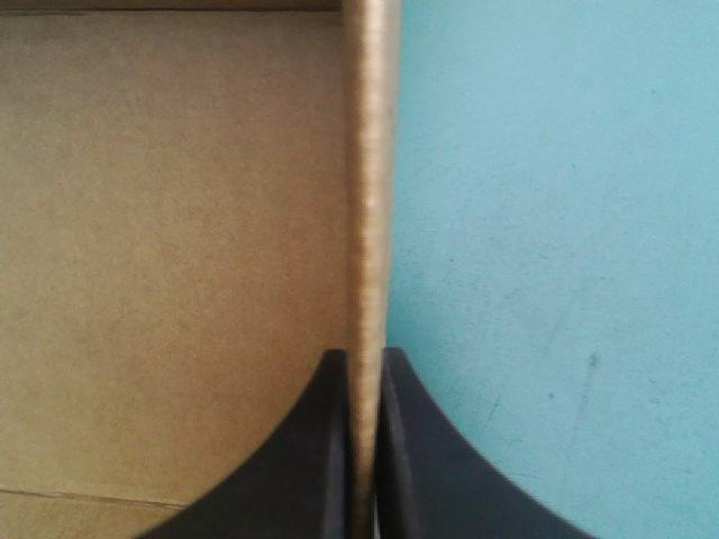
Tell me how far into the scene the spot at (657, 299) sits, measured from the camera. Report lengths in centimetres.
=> 39.3 centimeters
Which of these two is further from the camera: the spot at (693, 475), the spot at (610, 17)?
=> the spot at (610, 17)
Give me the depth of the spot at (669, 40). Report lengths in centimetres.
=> 44.9 centimeters
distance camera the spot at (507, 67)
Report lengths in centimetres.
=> 45.9 centimeters
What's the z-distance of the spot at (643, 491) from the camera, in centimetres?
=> 36.0 centimeters
